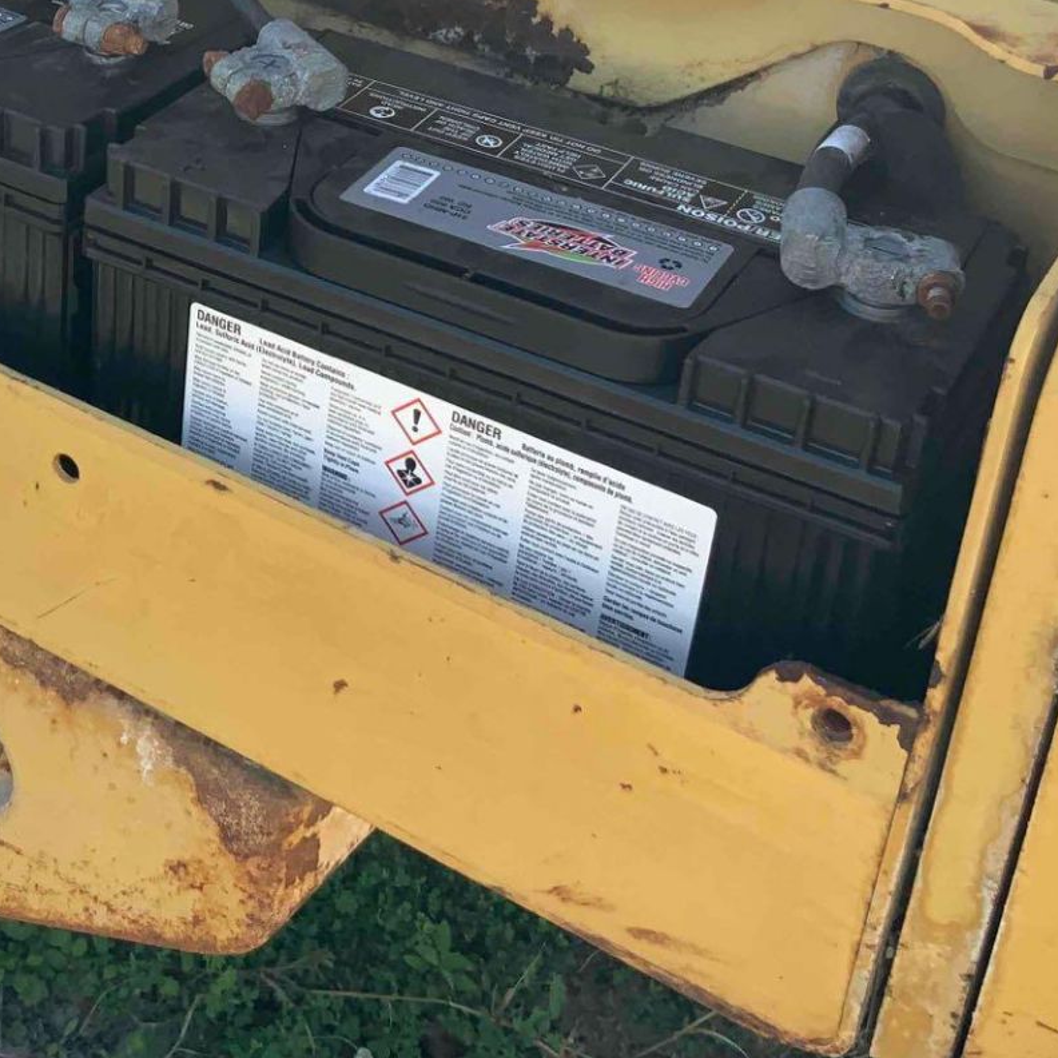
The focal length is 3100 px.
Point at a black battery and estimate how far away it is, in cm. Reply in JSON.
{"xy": [557, 360], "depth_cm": 101.7}
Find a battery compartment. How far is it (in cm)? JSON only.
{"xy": [267, 557], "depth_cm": 106.2}
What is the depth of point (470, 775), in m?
1.039
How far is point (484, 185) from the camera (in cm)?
108.1
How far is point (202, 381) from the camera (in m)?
1.113
